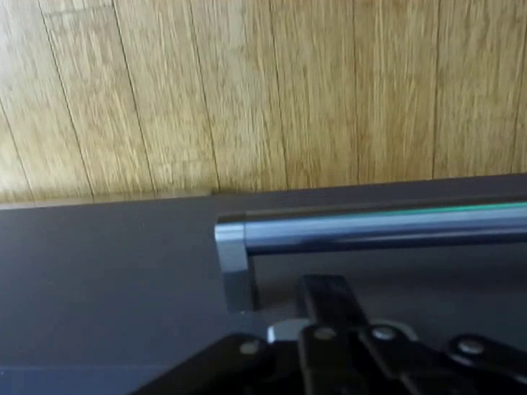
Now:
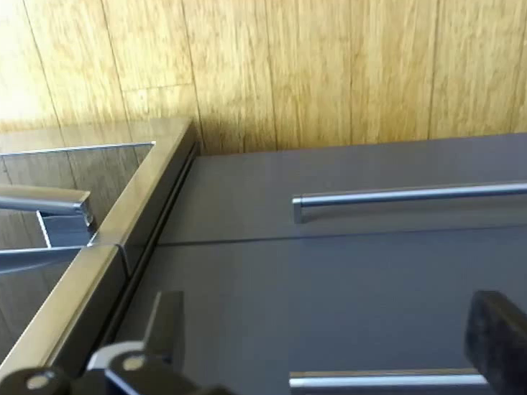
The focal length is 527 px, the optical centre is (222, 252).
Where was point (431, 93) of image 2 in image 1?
[433, 168]
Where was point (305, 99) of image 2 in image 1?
[316, 173]
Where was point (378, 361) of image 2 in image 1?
out of view
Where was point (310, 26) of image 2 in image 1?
[319, 111]
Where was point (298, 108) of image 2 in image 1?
[310, 181]
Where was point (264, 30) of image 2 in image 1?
[277, 114]
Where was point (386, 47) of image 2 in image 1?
[389, 129]
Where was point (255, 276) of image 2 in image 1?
hidden
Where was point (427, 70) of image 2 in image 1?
[428, 149]
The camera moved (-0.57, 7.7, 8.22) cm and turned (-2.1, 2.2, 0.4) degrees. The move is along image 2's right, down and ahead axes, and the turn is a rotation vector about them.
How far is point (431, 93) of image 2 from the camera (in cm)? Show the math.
In image 1: (433, 168)
Lens distortion: small
With the camera's turn undone = (433, 168) rotated by (2.1, -2.2, -0.4) degrees = (411, 148)
Shift in y = 148 - 93 = 55 px
Pixels from centre = 148 - 252 = -104 px
Depth = (focal length * move down - pixels from centre * move ahead) / shift = (527 * 7.7 - (-104) * 8.22) / 55 = (4057.9 - (-854.88)) / 55 = 4912.78 / 55 = 89.3 cm
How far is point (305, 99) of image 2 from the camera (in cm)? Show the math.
In image 1: (316, 173)
Lens distortion: small
With the camera's turn undone = (316, 173) rotated by (2.1, -2.2, -0.4) degrees = (295, 153)
Shift in y = 153 - 99 = 54 px
Pixels from centre = 153 - 252 = -99 px
Depth = (focal length * move down - pixels from centre * move ahead) / shift = (527 * 7.7 - (-99) * 8.22) / 54 = (4057.9 - (-813.78)) / 54 = 4871.68 / 54 = 90.2 cm
